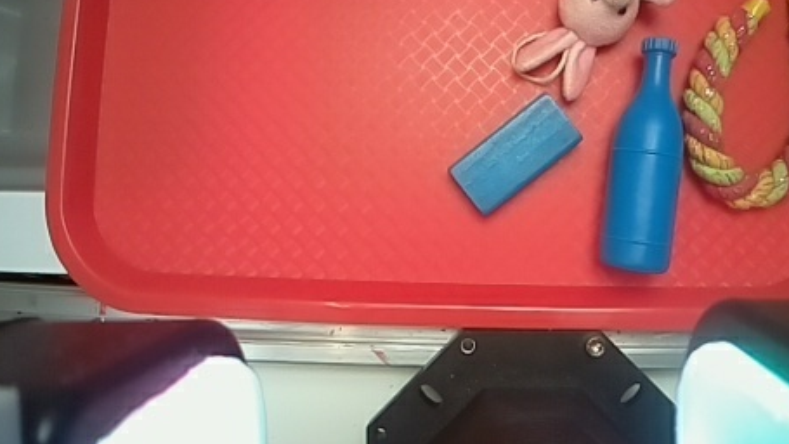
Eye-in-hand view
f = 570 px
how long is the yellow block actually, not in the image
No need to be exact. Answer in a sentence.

I can't answer that: there isn't a yellow block in the photo.

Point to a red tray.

<269, 73>

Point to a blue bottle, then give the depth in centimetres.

<644, 158>, 26 cm

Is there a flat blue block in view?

Yes.

